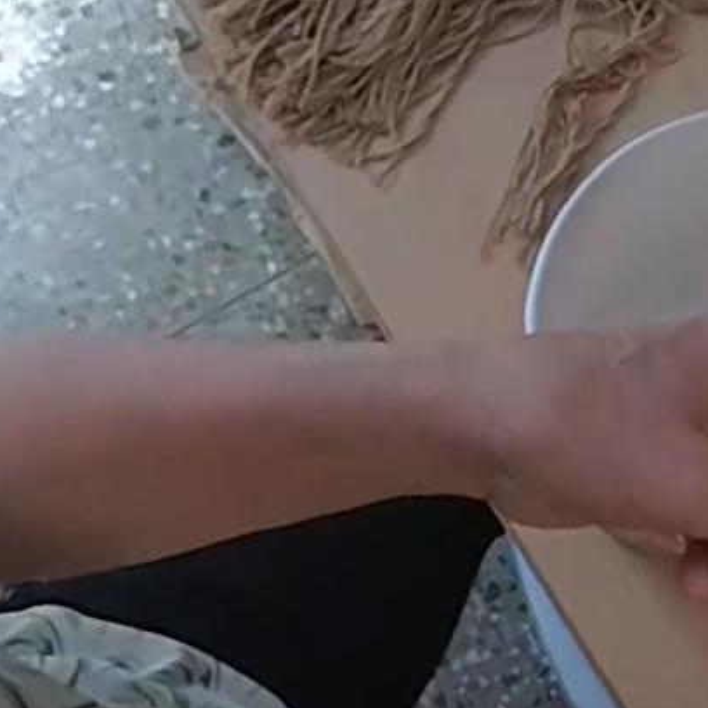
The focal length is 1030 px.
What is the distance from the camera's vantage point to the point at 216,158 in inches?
49.85

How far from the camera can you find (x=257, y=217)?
1.251 meters

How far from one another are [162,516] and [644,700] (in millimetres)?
295

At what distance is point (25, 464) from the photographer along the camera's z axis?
0.330 m

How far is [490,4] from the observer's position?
531 mm

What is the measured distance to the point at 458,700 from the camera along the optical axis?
1.051 metres

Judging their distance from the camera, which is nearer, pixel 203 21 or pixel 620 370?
pixel 620 370

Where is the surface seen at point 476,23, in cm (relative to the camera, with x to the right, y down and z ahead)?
(6.3, -16.5, 53.1)

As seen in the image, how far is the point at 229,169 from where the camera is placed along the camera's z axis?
4.133 ft

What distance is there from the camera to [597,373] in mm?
269

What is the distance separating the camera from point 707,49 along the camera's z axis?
0.519m

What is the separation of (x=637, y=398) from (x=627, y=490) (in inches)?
0.95

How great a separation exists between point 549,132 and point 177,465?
279 millimetres

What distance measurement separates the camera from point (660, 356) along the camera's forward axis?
274 mm

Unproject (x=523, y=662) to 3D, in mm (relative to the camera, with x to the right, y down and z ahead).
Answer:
(178, 324, 1052)

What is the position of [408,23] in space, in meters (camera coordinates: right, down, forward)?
(0.029, -0.162, 0.526)

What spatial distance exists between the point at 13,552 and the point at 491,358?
18.2 centimetres

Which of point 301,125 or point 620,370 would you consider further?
point 301,125

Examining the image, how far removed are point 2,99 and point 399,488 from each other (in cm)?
114.1

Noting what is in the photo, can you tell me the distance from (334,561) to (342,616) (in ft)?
0.135
